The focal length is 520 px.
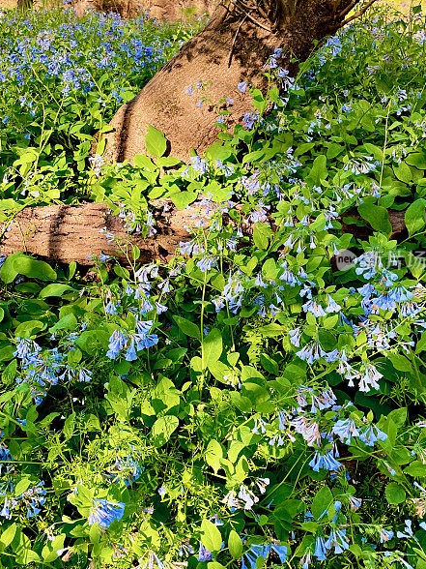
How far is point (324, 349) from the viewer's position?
1707 mm

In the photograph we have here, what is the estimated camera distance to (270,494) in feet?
5.39

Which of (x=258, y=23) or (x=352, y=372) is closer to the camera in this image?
(x=352, y=372)

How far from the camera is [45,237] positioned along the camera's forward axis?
2432 mm

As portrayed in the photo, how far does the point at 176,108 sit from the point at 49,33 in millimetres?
1584

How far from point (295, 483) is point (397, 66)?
9.00 feet

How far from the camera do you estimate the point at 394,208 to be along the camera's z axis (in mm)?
2432

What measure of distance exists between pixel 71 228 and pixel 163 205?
0.44m

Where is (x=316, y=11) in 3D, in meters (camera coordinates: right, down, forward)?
(0.57, -1.49, 2.76)

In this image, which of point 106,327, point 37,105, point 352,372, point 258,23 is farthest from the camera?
point 37,105

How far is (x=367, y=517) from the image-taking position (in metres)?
1.74

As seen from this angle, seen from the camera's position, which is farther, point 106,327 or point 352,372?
point 106,327

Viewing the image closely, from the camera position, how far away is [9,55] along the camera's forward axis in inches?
146

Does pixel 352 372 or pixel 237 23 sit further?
pixel 237 23

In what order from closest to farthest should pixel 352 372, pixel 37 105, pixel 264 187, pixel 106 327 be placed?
1. pixel 352 372
2. pixel 106 327
3. pixel 264 187
4. pixel 37 105

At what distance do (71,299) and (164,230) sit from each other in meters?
0.53

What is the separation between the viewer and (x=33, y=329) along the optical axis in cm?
203

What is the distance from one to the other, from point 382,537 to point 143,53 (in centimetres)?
372

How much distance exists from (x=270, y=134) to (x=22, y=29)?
121 inches

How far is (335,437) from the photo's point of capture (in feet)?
5.61

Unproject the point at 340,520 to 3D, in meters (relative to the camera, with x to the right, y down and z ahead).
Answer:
(0.35, 0.65, 1.46)

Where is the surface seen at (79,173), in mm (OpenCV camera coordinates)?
(-799, -664, 3073)

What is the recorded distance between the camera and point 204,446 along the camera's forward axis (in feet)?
5.77
